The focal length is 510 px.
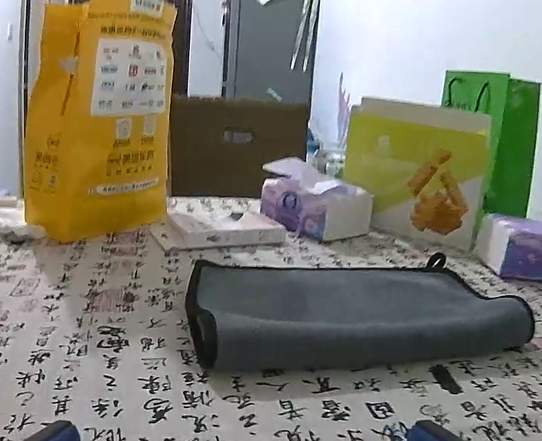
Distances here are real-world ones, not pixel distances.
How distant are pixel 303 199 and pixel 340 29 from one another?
2356mm

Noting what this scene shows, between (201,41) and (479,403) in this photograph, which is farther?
(201,41)

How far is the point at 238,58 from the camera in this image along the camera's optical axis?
322.7 cm

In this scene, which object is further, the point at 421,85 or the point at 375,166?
the point at 421,85

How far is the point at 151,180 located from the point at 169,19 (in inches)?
8.63

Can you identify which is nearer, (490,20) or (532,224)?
(532,224)

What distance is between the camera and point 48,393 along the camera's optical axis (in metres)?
0.299

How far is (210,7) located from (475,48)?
370.7 cm

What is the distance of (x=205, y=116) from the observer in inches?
55.36

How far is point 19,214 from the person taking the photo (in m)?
0.657

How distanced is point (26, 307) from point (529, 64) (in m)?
1.292

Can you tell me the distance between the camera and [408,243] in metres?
0.717

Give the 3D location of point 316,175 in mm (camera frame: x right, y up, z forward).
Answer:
(62, 63, 704)

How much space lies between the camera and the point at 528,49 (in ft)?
3.913

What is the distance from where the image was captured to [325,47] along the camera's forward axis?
303.7 centimetres

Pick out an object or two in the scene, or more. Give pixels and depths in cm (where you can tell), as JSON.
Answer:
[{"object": "grey towel", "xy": [350, 319]}, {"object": "flat white box", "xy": [220, 234], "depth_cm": 61.7}, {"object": "calligraphy-print tablecloth", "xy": [179, 412], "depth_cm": 29.6}, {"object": "yellow bag", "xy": [100, 116], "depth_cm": 57.9}]

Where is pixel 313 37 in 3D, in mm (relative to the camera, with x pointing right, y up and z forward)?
(287, 1210, 3228)

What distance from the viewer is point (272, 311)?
16.62 inches
